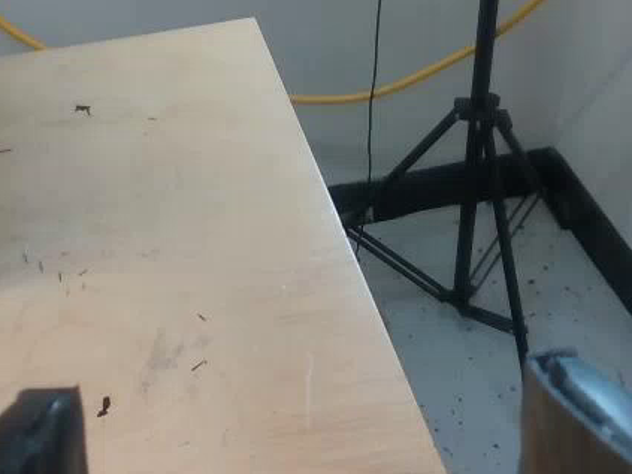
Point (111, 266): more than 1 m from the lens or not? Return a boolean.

False

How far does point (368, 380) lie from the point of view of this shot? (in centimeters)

~50.1 cm.

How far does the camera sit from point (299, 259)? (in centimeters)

~57.5 cm.

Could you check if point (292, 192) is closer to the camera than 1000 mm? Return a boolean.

True

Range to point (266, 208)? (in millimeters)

~612 mm.

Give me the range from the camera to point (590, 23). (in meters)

~1.472 m.

